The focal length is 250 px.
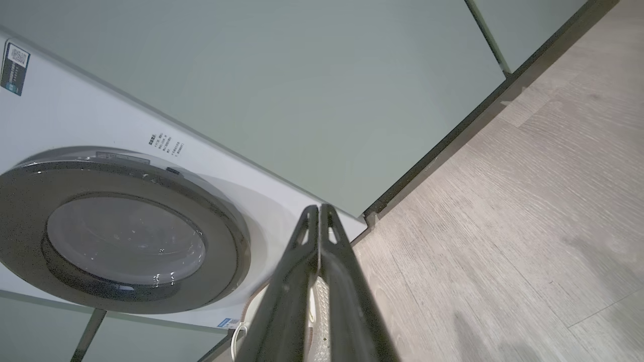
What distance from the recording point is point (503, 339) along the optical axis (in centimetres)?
36.6

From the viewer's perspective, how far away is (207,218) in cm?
46.3

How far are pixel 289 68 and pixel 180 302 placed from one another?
2.037ft

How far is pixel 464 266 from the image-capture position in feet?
1.500

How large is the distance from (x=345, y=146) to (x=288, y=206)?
17.9 cm

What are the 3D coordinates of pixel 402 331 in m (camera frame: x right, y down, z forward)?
(0.164, 0.300, 0.486)

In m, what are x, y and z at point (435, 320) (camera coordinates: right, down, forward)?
(0.214, 0.257, 0.450)

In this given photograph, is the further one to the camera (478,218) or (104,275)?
(104,275)

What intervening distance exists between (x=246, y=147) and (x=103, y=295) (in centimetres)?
52.6

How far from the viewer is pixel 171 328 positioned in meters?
0.741

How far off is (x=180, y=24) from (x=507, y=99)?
62.1 cm

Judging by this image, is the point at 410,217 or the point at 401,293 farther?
the point at 410,217

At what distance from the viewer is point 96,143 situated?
36.7 centimetres

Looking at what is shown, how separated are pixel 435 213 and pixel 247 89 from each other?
0.461 metres

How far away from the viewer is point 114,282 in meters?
0.574

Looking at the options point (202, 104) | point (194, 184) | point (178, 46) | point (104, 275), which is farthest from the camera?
point (104, 275)

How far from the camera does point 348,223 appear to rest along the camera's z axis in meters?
0.623

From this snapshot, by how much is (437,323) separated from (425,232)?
0.594 ft

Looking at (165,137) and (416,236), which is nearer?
(165,137)

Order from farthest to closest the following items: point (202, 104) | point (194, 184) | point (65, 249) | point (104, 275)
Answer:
point (104, 275) → point (65, 249) → point (194, 184) → point (202, 104)

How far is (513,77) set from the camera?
1.563 ft

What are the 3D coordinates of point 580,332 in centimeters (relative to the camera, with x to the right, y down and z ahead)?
(35.1, 20.3, 30.7)

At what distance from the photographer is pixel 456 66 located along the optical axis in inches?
16.93
